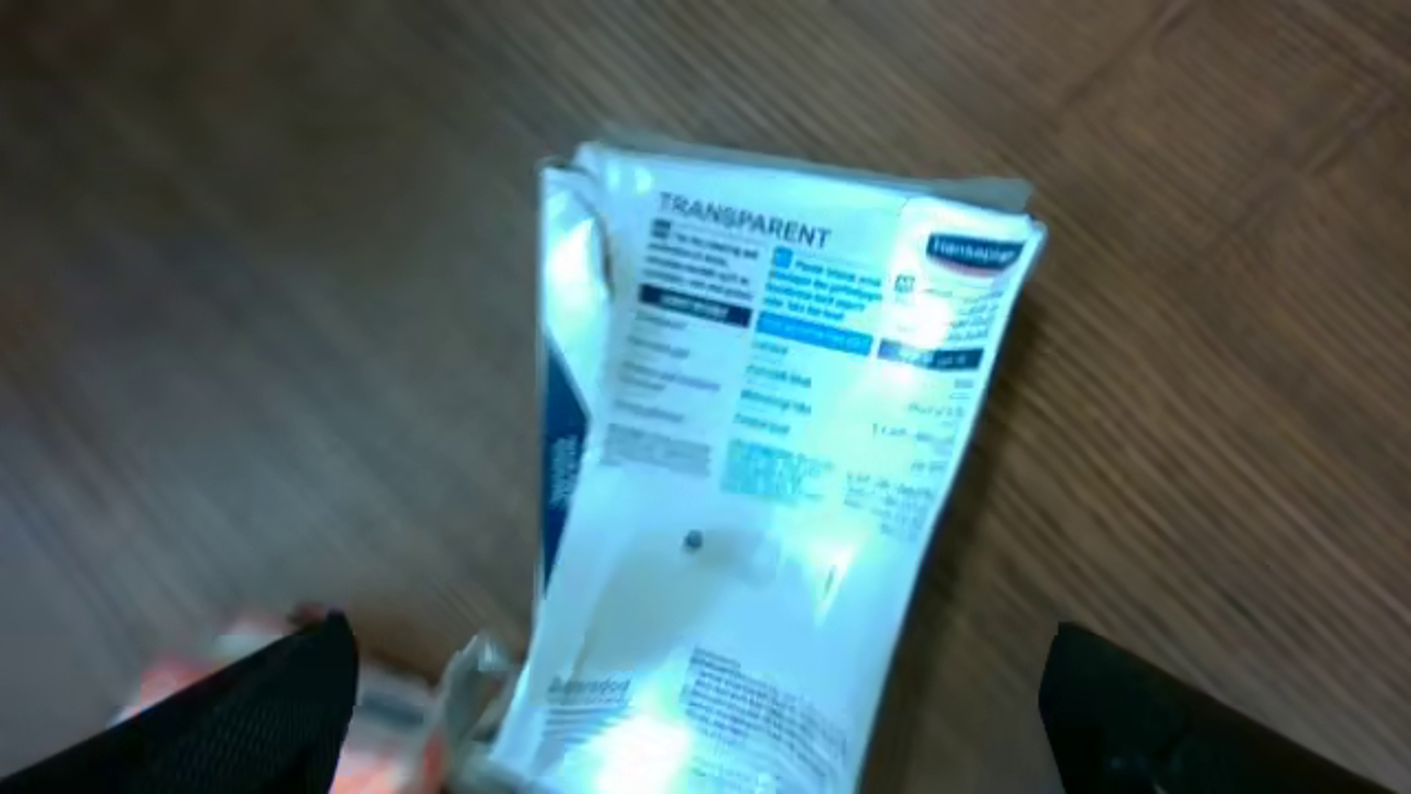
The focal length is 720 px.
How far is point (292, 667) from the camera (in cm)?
8.1
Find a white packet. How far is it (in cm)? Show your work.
Location: (761, 508)
Edge pixels: (540, 462), (946, 500)
Span in the image = √((946 - 540)² + (500 - 462)²) = 408 px
Physical span ≈ 6.6 cm
Distance = focal length · physical span / span in the image = 720 · 6.6 / 408 = 11.6 cm
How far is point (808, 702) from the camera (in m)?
0.109
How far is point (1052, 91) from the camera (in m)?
0.133
